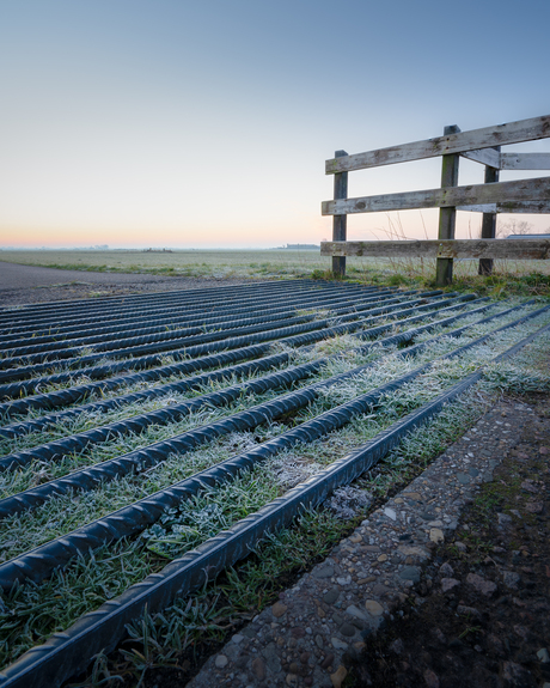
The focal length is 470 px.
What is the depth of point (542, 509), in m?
1.18
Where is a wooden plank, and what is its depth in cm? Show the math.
Location: (447, 212)
Edge pixels: (442, 286), (452, 125)
Size in the image = sqrt((452 - 442)^2 + (286 - 125)^2) = 161 px
Physical size: about 118.0 cm
Depth = focal length * physical size / size in the image = 470 * 118.0 / 161 = 344.5 cm
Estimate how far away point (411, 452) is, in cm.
133.8
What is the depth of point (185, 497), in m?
1.18
